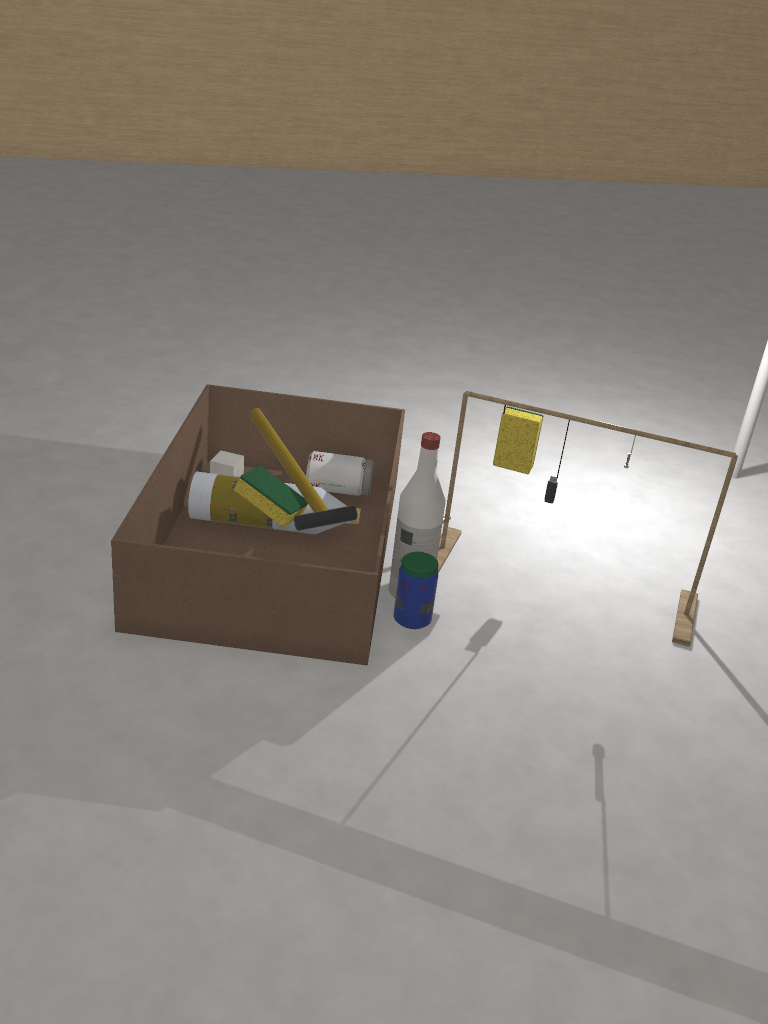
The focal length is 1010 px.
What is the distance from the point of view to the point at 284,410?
202.6 centimetres

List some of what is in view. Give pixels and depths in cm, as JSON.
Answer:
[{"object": "bottle", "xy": [419, 510], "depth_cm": 163.9}, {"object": "hammer", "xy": [301, 482], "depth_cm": 181.7}]

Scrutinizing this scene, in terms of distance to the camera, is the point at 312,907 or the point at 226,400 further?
the point at 226,400

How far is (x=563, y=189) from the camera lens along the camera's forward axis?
4.740 meters

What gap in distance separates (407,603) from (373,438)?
502mm

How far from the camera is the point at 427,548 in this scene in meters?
1.679

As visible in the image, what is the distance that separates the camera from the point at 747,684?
1630mm

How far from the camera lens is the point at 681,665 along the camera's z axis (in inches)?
65.21

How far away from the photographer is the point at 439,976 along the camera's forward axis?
112.2 cm

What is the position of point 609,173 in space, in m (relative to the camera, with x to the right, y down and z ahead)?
(1.112, -1.669, 4.982)

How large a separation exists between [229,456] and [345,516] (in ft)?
1.181

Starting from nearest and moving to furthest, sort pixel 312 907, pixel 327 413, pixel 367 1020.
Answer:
1. pixel 367 1020
2. pixel 312 907
3. pixel 327 413

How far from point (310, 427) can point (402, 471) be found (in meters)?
0.231

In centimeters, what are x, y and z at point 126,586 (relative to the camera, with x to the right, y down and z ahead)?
(-39.2, 11.4, 154.0)

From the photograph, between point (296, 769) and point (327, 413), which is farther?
point (327, 413)

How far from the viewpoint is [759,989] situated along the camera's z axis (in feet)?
3.765

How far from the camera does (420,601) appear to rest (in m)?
1.634

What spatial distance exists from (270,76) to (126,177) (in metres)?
0.786
